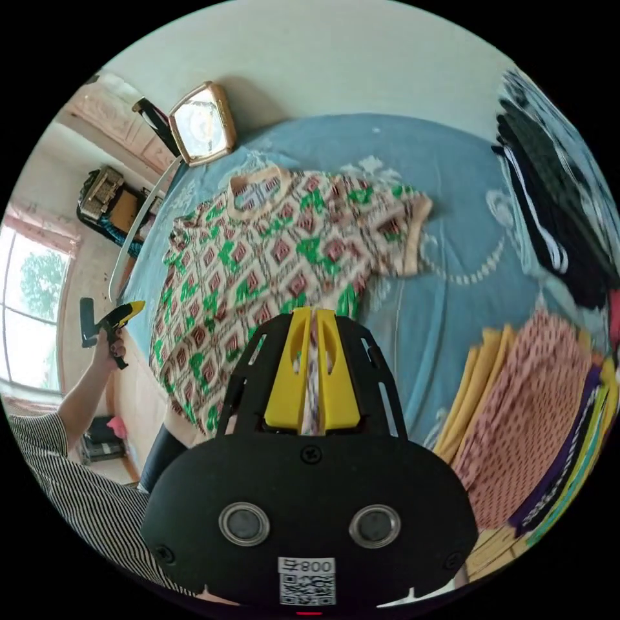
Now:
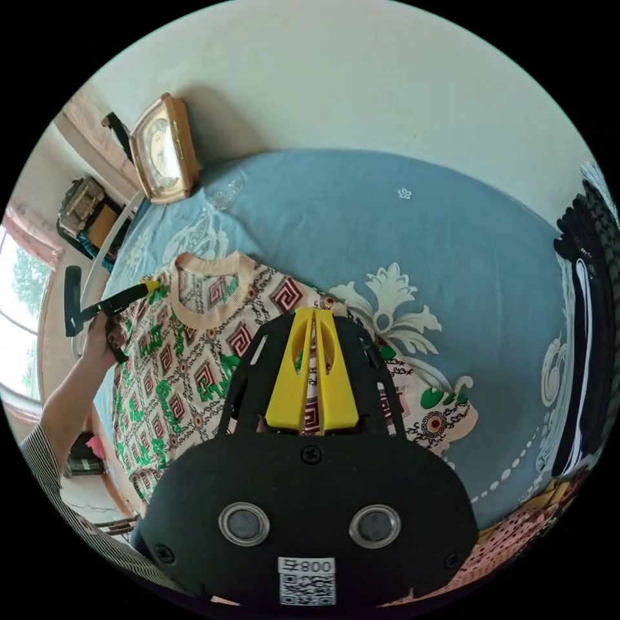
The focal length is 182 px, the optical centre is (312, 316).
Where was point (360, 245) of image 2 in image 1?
[356, 151]
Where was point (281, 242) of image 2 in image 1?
[310, 156]
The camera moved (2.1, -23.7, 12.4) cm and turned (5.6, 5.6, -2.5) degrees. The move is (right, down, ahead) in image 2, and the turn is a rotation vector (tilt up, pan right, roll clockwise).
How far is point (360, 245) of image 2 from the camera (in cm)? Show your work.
In image 1: (356, 151)
Lens distortion: too large to triangulate
Estimated depth ≈ 21.2 cm
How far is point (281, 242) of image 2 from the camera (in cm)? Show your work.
In image 1: (310, 156)
Lens distortion: too large to triangulate
Estimated depth ≈ 24.1 cm
